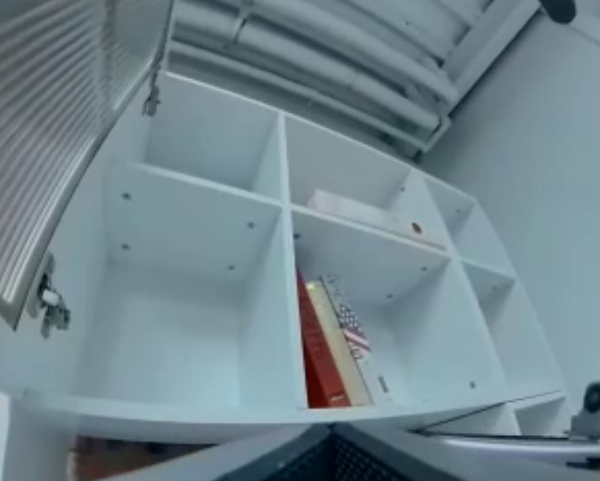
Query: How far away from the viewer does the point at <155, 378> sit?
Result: 46.5 cm
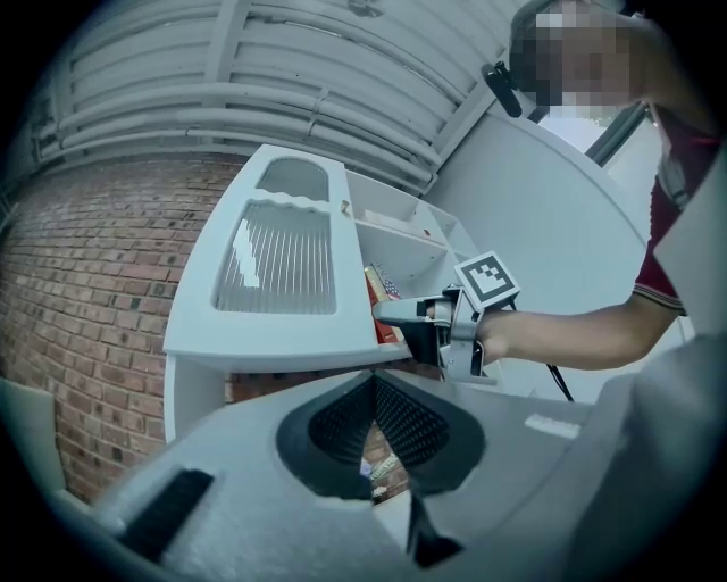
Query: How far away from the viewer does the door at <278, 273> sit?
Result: 25.6 cm
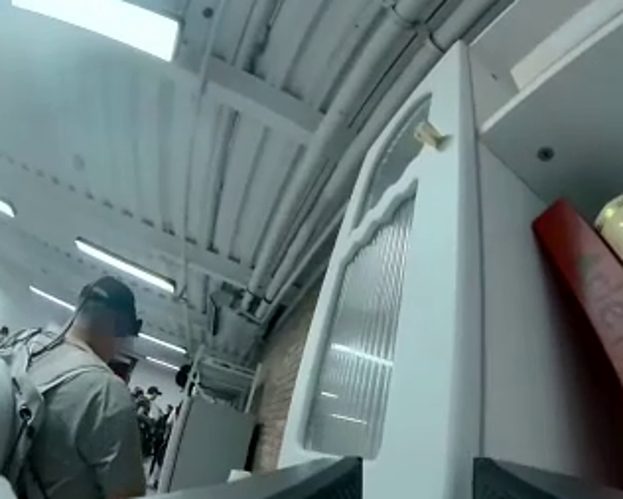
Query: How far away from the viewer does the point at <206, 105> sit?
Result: 196.7 cm
